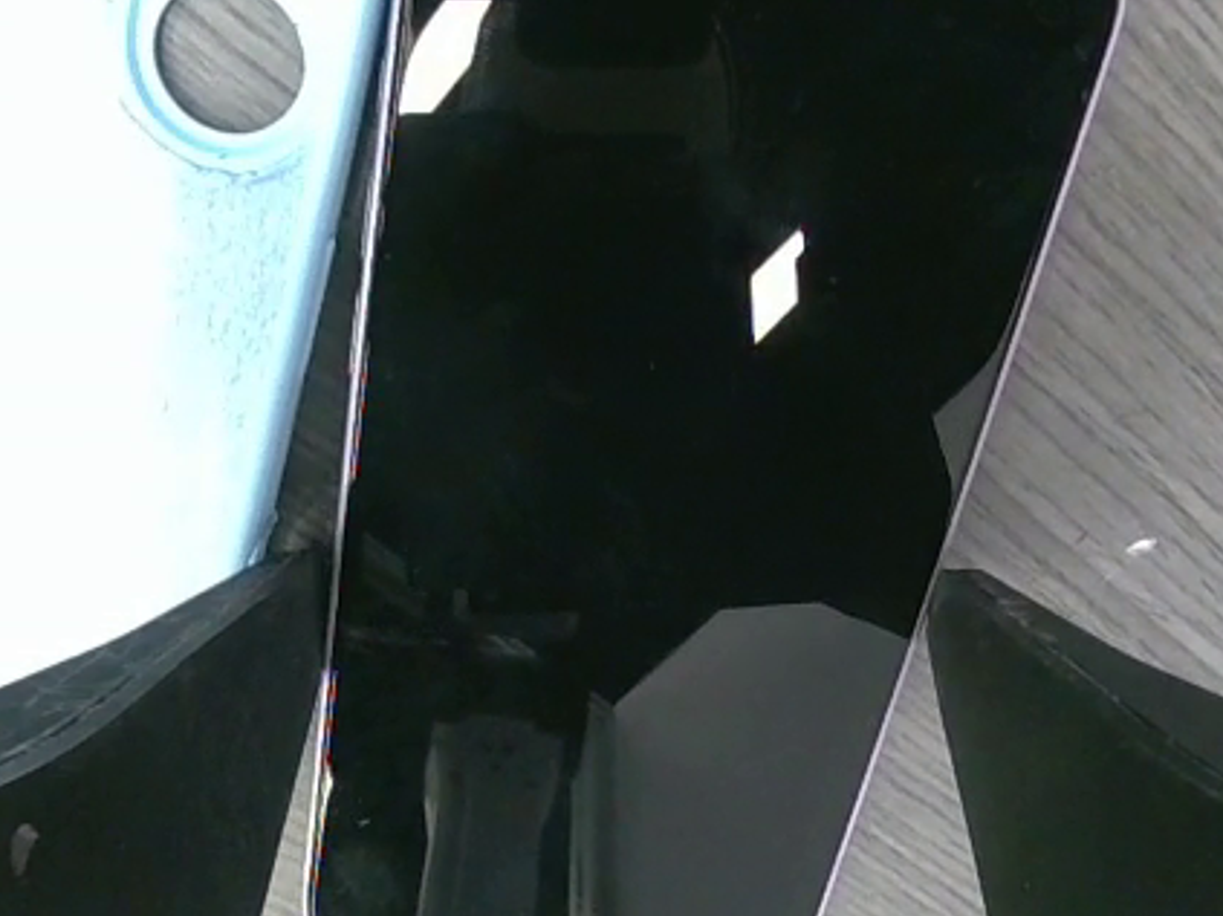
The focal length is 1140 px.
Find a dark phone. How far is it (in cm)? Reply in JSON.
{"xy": [738, 108], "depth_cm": 12.7}
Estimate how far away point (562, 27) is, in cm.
12.3
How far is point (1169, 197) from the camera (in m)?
0.140
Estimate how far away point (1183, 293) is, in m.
0.145
